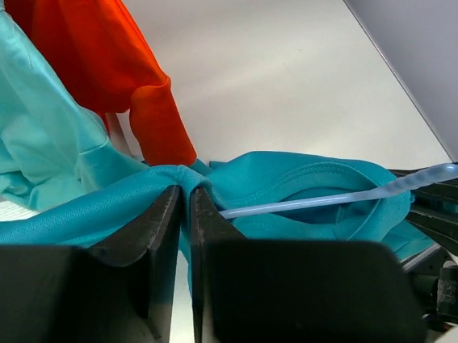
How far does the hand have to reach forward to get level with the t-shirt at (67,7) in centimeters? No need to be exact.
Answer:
20
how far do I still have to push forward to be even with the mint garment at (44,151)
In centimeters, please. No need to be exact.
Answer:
21
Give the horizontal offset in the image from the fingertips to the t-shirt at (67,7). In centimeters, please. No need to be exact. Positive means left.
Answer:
11
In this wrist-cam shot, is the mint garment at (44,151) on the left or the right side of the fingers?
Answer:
left
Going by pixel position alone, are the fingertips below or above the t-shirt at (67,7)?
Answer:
below
